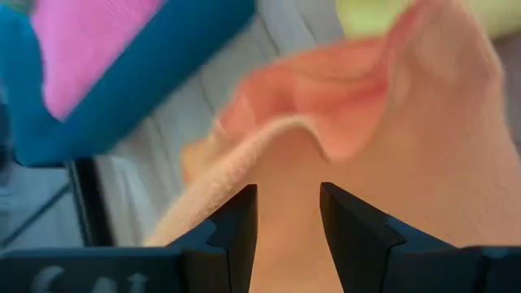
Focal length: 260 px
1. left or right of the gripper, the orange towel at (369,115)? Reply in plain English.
The lateral correction needed for the orange towel is to the right.
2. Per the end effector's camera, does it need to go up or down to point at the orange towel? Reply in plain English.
From the wrist cam's viewpoint, getting the tool on the orange towel means going up.
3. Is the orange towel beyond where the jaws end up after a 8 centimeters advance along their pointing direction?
No.
